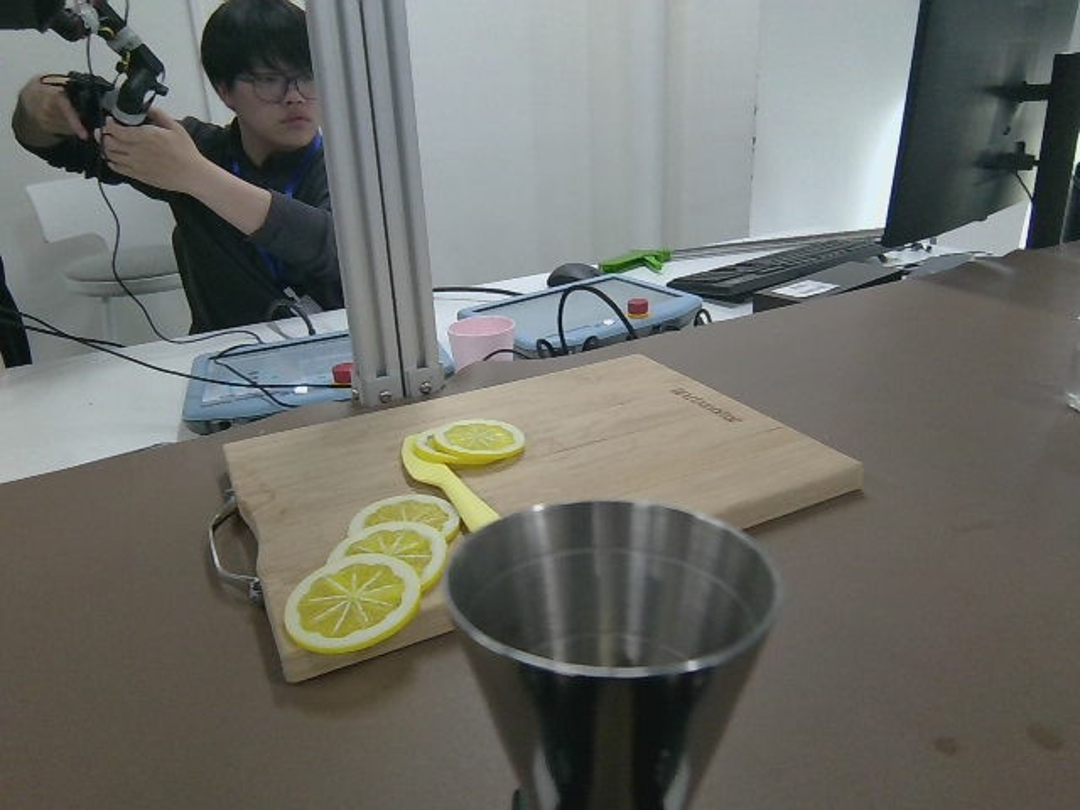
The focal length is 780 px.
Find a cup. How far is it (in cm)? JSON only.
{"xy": [613, 620], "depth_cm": 13.9}
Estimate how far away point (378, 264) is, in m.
0.570
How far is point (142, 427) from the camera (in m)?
0.868
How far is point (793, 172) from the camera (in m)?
2.404
